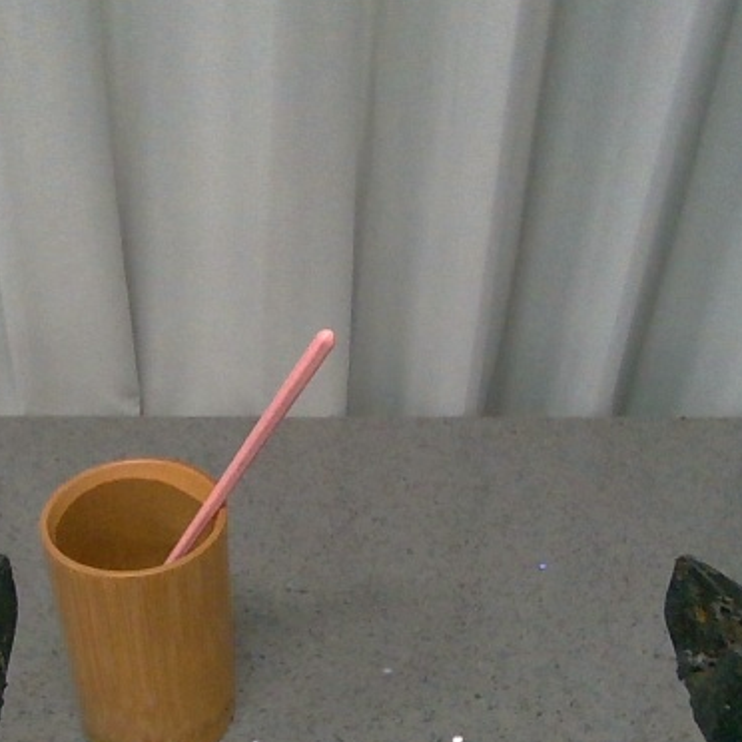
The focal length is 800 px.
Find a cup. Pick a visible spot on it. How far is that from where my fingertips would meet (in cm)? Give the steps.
Where the fingertips would meet: at (322, 577), depth ≈ 10.0 cm
Cup: at (146, 623), depth ≈ 32.7 cm
Ahead = object depth − fingertip depth = 32.7 − 10.0 = 22.7 cm
Right of the fingertips ≈ -5.5 cm
Down from the fingertips ≈ 7.0 cm
Distance = √(ahead² + right² + down²) = √(22.7² + (-5.5)² + 7.0²) = 24.4 cm
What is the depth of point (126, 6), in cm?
51.0
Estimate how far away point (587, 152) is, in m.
0.585
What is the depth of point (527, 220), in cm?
61.6
